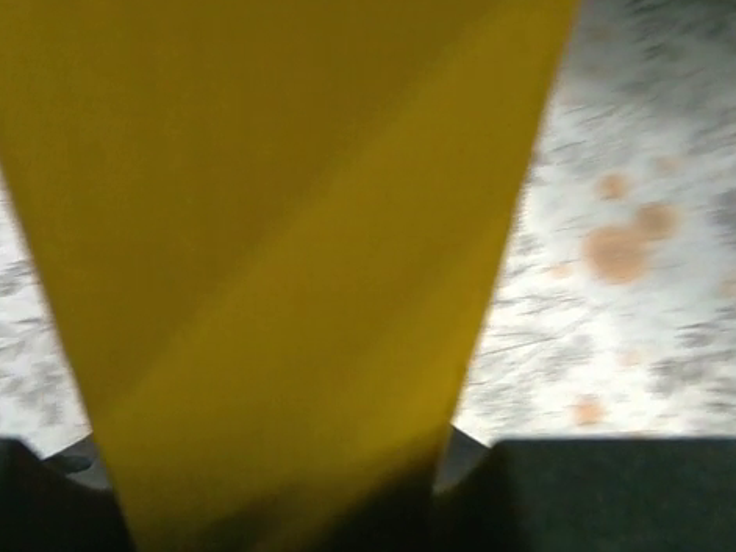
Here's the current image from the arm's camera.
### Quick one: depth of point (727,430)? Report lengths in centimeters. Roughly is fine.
46 centimeters

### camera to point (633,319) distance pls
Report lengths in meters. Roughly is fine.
0.49 meters

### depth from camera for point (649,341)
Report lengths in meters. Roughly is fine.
0.48 meters

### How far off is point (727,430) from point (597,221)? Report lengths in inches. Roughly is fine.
6 inches

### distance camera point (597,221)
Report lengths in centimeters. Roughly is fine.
52 centimeters

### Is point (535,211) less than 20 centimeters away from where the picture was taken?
No

